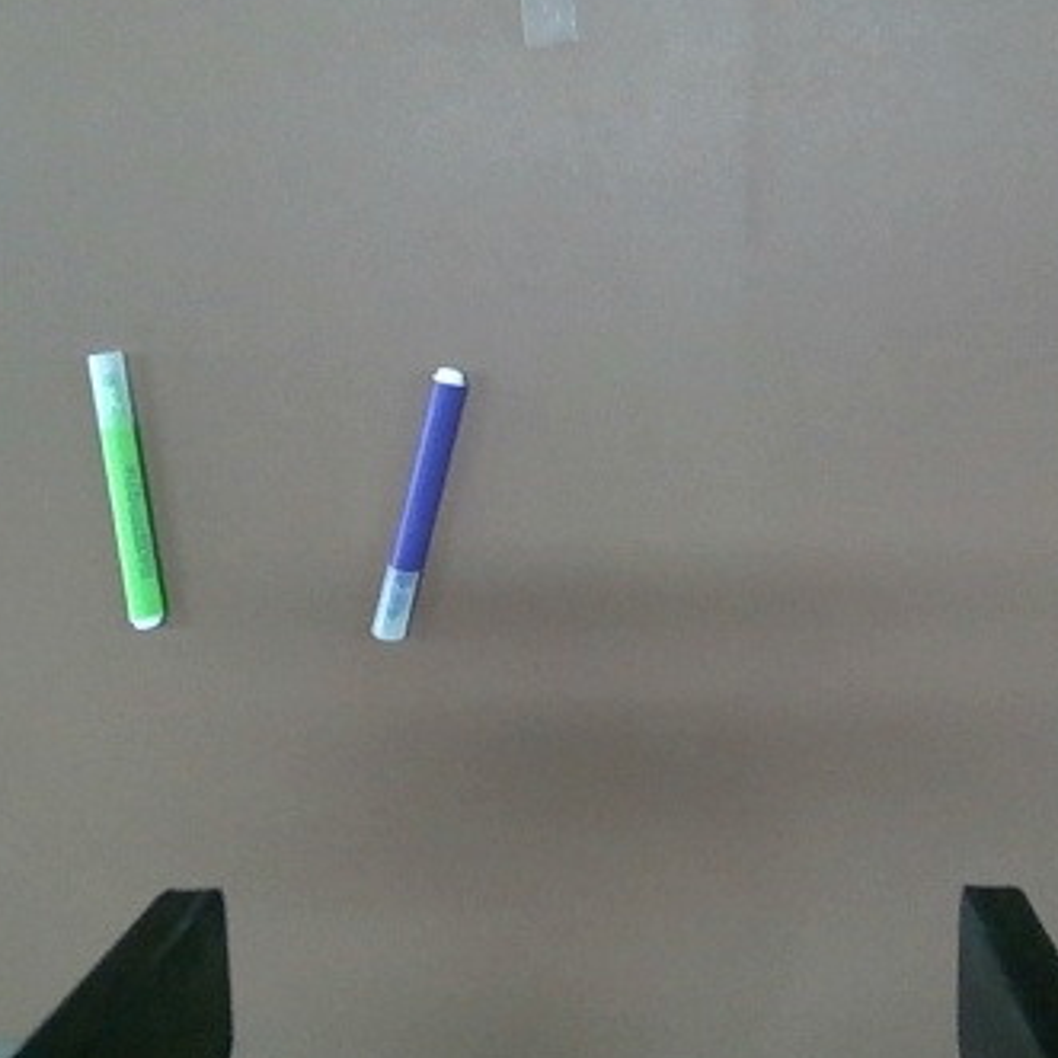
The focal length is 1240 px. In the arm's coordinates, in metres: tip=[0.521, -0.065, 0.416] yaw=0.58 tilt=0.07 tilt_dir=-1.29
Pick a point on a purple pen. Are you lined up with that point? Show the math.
Purple pen: at (449, 388)
Spot straight below the gripper: (672, 440)
Gap right in the picture ≈ -0.102 m
Gap up in the picture ≈ 0.026 m
Picture right, in the arm's axes = (cos(yaw), sin(yaw)) = (cos(0.58), sin(0.58)) = (0.836, 0.548)
Picture up, in the arm's axes = (-sin(yaw), cos(yaw)) = (-0.548, 0.836)
Move = gap right * picture right + gap up * picture up = -0.102 * (0.836, 0.548) + 0.026 * (-0.548, 0.836) = (-0.100, -0.034) m
Target = tip + move = (0.521, -0.065) + (-0.100, -0.034) = (0.421, -0.099) m
Length of the move = sqrt((-0.100)^2 + (-0.034)^2) = 0.106 m
Lined up (within 0.02 m)? 0.106 >= 0.02, so no
